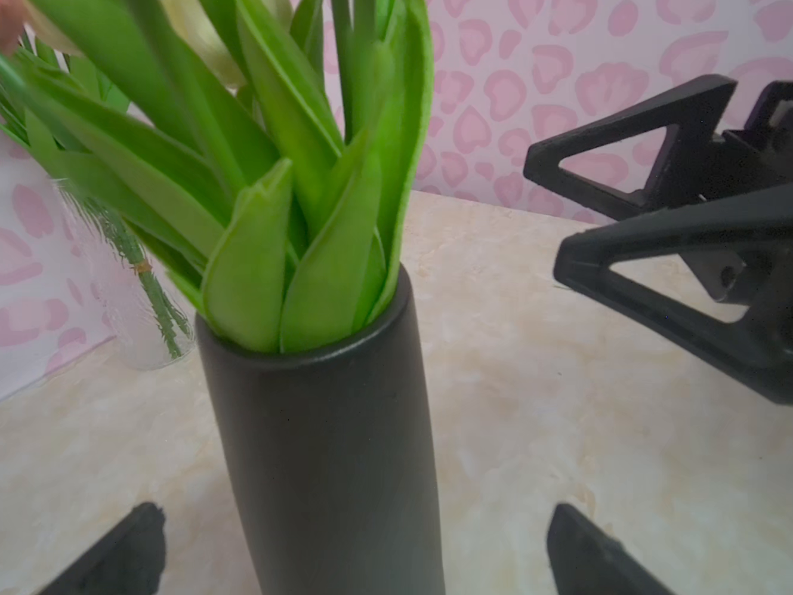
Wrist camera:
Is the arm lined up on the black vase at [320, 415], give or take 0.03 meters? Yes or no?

yes

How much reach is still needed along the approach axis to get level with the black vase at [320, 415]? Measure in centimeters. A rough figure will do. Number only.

2

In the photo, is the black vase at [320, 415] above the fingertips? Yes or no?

yes

